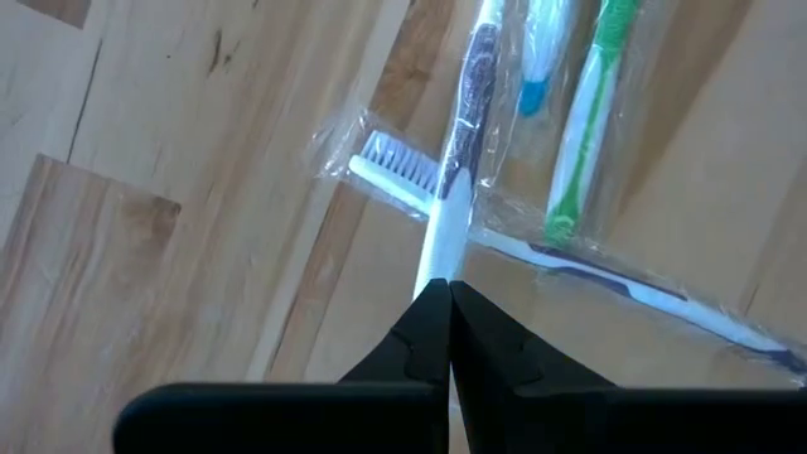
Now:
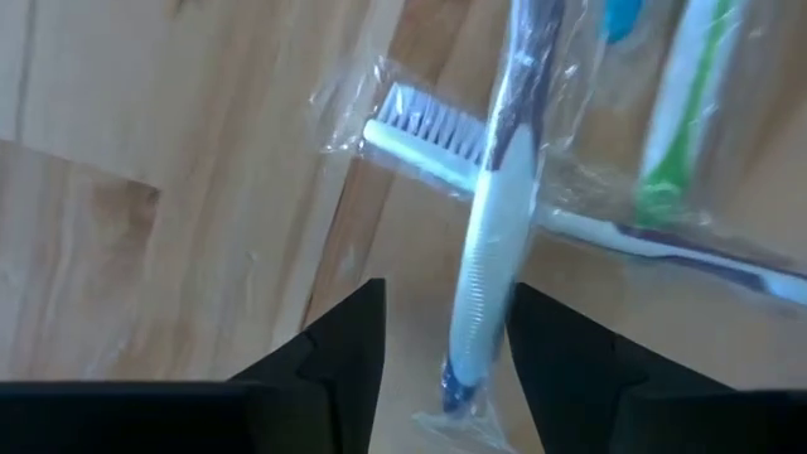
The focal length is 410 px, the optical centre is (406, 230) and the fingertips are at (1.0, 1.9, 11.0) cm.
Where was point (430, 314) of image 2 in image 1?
[389, 311]
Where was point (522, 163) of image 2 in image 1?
[462, 195]
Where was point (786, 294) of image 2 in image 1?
[644, 299]
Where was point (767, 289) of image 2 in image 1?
[631, 295]
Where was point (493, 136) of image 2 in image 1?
[443, 175]
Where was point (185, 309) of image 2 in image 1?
[192, 303]
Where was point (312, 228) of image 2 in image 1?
[302, 239]
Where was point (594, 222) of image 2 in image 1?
[513, 240]
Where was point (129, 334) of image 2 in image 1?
[141, 323]
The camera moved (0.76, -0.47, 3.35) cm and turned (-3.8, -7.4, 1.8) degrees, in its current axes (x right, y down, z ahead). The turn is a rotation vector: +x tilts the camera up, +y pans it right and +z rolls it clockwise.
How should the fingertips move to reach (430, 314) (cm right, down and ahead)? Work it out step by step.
Match in image 1: (389, 311)
Lens distortion: small
Without the rotation = (389, 311) rotated by (3.8, 7.4, -1.8) degrees = (444, 283)
Shift in y = 283 − 314 = -31 px
Pixels from centre = 283 − 230 = 53 px
Depth = (focal length × move down − pixels from centre × move ahead) / shift = (410 × (-0.47) − 53 × 3.35) / (-31) = (-192.7 − 177.55) / (-31) = -370.25 / (-31) = 11.9 cm
Right of the camera = (x − centre x) × depth / focal length = (430 − 406) × 11.9 / 410 = 0.7 cm
Down from the camera = (y − centre y) × depth / focal length = (314 − 230) × 11.9 / 410 = 2.4 cm
From the fingertips = (right, down, depth) − fingertips = (0.7, 2.4, 11.9) − (1.0, 1.9, 11.0) = (-0.3, 0.5, 0.9) cm
Between the fingers? maybe
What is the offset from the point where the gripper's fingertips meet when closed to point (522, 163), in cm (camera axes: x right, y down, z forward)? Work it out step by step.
Match in image 1: (462, 195)
Lens distortion: small
Without the rotation = (462, 195) rotated by (3.8, 7.4, -1.8) degrees = (516, 163)
Shift in x = 516 − 522 = -6 px, too small to triangulate
Depth ≈ 9.0 cm
Right of the camera = (x − centre x) × depth / focal length = (522 − 406) × 9.0 / 410 = 2.5 cm
Down from the camera = (y − centre y) × depth / focal length = (163 − 230) × 9.0 / 410 = -1.5 cm
From the fingertips = (right, down, depth) − fingertips = (2.5, -1.5, 9.0) − (1.0, 1.9, 11.0) = (1.5, -3.4, -2.0) cm
Between the fingers? no
